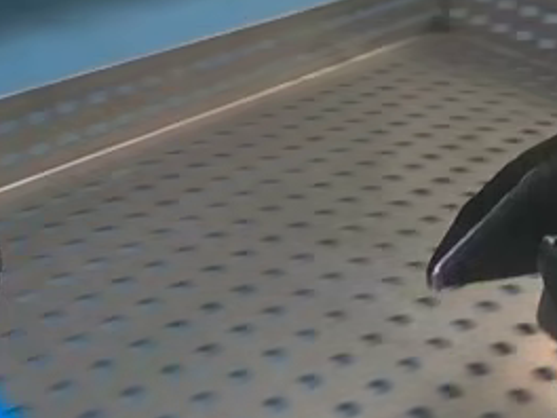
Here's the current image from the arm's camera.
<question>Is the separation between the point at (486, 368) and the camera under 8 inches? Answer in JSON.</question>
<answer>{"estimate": false}</answer>
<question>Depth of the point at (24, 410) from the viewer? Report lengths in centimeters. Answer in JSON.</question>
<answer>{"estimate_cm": 24}</answer>
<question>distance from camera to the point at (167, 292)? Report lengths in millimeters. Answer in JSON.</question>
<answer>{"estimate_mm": 292}</answer>
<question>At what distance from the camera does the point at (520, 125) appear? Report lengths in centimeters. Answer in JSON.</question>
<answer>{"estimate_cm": 42}</answer>
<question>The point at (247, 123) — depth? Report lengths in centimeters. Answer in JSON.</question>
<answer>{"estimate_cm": 40}</answer>
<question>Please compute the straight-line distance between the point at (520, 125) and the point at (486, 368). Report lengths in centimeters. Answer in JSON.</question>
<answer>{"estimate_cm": 18}</answer>
